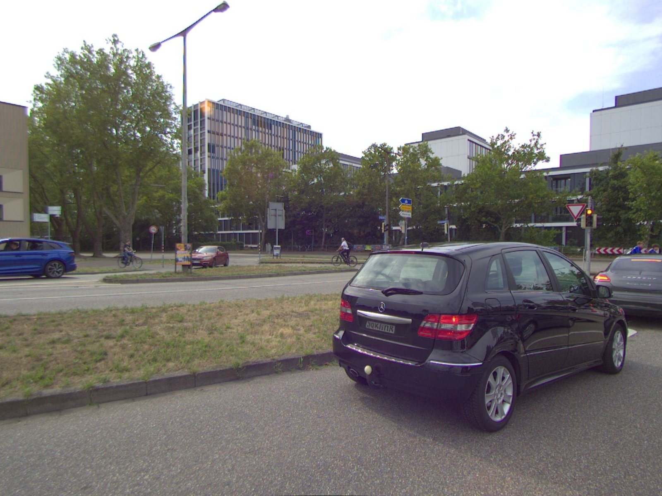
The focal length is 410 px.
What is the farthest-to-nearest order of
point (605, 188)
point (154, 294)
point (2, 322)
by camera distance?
point (605, 188) > point (154, 294) > point (2, 322)

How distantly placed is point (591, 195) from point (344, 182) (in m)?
31.8

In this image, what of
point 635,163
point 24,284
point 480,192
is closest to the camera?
point 24,284

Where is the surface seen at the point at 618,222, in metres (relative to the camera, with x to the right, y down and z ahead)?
(26.29, -2.22, 37.53)

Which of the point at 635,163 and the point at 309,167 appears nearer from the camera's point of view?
the point at 635,163

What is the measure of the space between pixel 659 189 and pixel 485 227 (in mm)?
15776

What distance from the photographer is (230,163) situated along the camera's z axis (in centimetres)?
6280

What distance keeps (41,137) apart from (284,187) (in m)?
30.0

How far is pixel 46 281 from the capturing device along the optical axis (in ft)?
43.9

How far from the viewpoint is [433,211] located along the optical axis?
48.4 metres

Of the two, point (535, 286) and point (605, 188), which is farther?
point (605, 188)

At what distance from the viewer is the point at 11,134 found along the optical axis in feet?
131

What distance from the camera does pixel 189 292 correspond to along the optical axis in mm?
10317

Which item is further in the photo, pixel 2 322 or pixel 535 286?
pixel 2 322

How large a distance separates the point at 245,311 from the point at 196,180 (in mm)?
75820

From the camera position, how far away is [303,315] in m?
7.26

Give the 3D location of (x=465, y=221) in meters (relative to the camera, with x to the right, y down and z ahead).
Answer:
(15.72, -2.99, 47.87)

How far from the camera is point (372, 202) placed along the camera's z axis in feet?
160

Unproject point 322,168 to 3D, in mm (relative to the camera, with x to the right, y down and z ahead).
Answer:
(-1168, -10124, 53651)

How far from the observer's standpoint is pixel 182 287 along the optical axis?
11457 mm

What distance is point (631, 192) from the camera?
1406 inches

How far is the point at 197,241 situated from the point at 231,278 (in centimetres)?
6348

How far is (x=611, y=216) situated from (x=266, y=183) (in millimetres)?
45115
